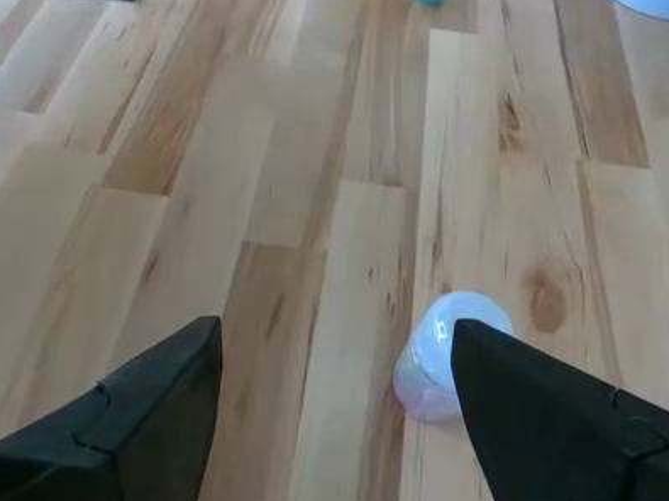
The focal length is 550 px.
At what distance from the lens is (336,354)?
0.250 meters

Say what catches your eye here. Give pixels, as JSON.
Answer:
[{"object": "pale bottle", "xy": [439, 357]}]

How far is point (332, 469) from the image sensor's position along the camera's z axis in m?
0.223

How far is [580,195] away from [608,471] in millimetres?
274

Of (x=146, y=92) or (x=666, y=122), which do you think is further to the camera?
(x=666, y=122)

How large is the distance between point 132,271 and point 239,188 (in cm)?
7.2

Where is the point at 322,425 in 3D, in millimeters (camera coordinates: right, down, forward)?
(-5, 74, 232)

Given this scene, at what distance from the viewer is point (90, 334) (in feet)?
0.797

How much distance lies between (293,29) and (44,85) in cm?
16.4

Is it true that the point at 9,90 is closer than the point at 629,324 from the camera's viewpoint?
No

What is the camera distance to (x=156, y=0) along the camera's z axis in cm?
37.4

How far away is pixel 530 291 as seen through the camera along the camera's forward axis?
0.276 metres

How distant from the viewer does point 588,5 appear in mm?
410

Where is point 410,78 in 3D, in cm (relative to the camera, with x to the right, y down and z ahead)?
(4.8, -10.9, 35.2)

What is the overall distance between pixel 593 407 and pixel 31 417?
8.88 inches

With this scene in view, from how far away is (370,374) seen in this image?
24.6 cm

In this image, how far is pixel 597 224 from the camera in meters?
0.303

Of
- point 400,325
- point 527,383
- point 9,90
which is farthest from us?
point 9,90
